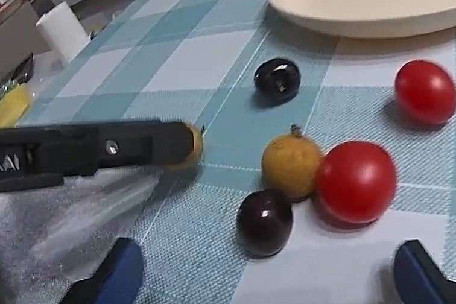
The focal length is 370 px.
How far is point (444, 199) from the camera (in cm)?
14.0
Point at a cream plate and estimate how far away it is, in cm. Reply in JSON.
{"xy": [362, 3], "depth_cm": 26.3}
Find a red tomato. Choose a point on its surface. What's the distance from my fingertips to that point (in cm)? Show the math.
Where the fingertips would meet: at (270, 252), depth ≈ 12.9 cm
Red tomato: at (356, 183), depth ≈ 13.3 cm
Ahead = object depth − fingertip depth = 13.3 − 12.9 = 0.4 cm
Right of the fingertips ≈ 3.1 cm
Down from the fingertips ≈ -2.4 cm
Total distance = √(ahead² + right² + down²) = √(0.4² + 3.1² + (-2.4)²) = 3.9 cm
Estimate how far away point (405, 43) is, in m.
0.217
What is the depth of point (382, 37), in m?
0.210
